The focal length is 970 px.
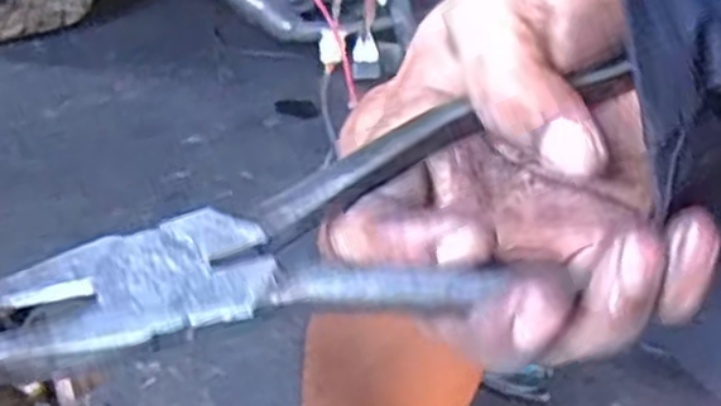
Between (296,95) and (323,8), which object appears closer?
(323,8)

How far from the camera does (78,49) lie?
165.1 centimetres

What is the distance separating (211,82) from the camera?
1.597 metres

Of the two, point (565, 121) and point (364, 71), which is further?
point (364, 71)

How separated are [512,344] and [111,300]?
0.306 ft

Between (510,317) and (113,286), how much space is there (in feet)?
0.301

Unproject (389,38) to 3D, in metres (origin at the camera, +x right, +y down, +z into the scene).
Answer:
(0.041, -0.234, 1.379)

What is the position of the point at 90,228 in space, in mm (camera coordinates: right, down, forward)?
(-345, 33, 1248)

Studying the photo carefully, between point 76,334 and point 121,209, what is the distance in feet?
3.527

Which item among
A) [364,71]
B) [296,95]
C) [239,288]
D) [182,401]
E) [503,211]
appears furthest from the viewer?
[296,95]

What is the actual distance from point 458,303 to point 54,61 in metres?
1.488

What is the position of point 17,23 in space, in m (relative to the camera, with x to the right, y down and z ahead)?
(-0.551, -0.289, 1.575)

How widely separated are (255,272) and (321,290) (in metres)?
0.016

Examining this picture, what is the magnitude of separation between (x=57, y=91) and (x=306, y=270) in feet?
4.508

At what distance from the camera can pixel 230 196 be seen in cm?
130.6

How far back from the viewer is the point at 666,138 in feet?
0.927

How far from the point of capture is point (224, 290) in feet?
0.733

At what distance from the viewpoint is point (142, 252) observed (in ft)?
0.738

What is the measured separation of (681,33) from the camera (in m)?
0.281

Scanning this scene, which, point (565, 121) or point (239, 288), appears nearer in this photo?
point (239, 288)

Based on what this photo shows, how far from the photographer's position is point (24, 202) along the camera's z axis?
1.264 m

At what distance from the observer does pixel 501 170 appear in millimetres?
280

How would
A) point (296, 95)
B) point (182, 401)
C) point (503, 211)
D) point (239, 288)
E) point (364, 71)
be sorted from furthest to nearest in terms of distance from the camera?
point (296, 95) → point (364, 71) → point (182, 401) → point (503, 211) → point (239, 288)
